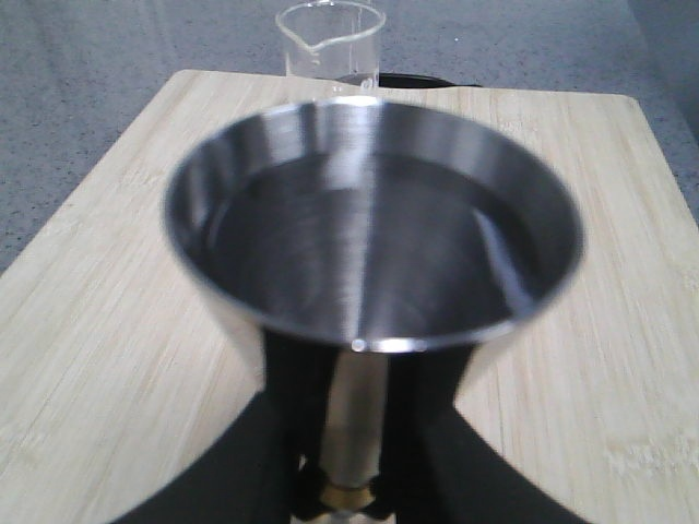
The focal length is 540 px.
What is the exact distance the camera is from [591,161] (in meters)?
0.267

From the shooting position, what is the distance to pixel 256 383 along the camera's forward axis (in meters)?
0.178

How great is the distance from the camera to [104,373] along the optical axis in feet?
0.592

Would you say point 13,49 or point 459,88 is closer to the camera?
point 459,88

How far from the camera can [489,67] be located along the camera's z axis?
0.387m

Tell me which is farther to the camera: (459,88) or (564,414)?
(459,88)

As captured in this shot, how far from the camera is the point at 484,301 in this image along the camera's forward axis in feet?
0.286

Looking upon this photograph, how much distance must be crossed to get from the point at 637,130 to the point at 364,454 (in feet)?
0.895

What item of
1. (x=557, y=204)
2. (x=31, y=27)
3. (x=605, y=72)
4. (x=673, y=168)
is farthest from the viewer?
(x=31, y=27)

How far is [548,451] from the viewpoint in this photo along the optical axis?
0.159 m

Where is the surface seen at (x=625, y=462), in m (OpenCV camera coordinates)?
(0.079, 0.064, 0.156)

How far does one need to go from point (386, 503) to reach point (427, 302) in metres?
0.035

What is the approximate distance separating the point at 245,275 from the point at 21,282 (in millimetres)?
169

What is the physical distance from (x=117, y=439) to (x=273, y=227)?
113mm

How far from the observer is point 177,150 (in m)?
0.278

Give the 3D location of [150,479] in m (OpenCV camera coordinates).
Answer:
(-0.057, 0.068, 0.155)

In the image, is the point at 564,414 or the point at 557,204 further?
the point at 564,414

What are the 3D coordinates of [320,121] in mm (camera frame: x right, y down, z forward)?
(-5, -20, 90)

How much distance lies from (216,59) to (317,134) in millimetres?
341

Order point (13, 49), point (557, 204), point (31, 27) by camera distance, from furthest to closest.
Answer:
point (31, 27) → point (13, 49) → point (557, 204)

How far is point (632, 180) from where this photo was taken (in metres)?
0.254

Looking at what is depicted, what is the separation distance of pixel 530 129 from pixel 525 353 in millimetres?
149

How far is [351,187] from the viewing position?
9.5cm
